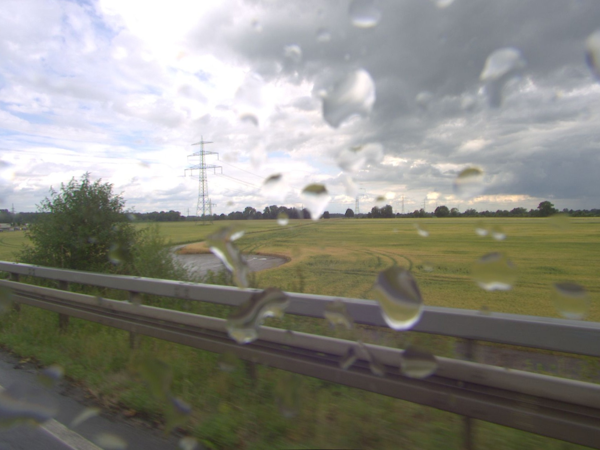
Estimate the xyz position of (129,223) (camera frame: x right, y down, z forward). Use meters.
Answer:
(-5.10, -0.04, 11.38)

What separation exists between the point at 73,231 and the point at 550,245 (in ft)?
223

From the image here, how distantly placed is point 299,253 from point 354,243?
63.7 feet

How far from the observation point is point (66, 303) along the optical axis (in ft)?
16.9

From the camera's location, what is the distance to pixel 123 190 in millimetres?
10661

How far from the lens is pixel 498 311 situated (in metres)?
19.9

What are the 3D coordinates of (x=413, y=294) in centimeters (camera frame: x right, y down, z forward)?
(760, 449, 2409)

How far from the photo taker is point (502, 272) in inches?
1318

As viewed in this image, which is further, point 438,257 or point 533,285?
point 438,257

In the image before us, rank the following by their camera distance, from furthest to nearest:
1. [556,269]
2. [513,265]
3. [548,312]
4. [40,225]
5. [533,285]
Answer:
[513,265] > [556,269] > [533,285] > [548,312] > [40,225]

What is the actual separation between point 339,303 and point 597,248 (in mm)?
51900

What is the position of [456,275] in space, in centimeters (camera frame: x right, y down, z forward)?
(1402, 434, 3205)

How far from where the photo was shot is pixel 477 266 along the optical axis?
3746 cm

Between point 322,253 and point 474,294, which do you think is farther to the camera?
point 322,253

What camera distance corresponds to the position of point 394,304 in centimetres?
2186

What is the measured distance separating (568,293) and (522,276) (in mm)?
7589

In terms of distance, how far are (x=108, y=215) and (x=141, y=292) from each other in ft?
21.8

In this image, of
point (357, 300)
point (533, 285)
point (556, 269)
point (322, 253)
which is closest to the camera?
point (357, 300)

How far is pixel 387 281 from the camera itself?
95.4ft

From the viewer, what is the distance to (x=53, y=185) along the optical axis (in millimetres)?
9720

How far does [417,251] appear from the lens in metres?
54.3

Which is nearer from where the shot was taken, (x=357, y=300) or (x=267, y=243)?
(x=357, y=300)

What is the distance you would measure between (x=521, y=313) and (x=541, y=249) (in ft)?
133
